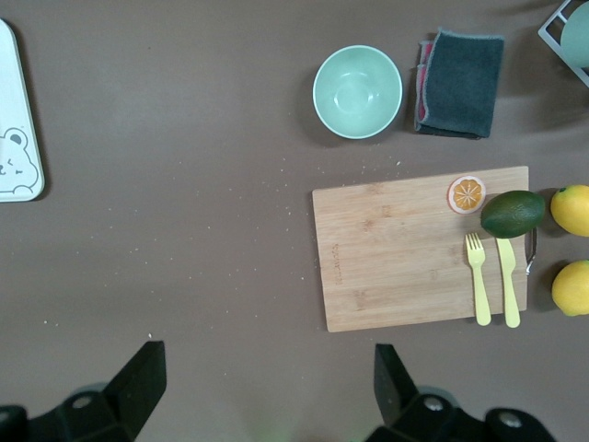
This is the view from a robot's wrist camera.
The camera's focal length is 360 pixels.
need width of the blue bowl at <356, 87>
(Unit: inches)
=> The real-world width of the blue bowl at <356, 87> is close to 4.7 inches.
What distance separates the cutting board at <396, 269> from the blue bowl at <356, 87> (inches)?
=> A string stretched from the cutting board at <396, 269> to the blue bowl at <356, 87> would measure 11.2 inches.
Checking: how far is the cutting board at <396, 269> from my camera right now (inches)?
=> Measured from the camera, the cutting board at <396, 269> is 22.3 inches away.
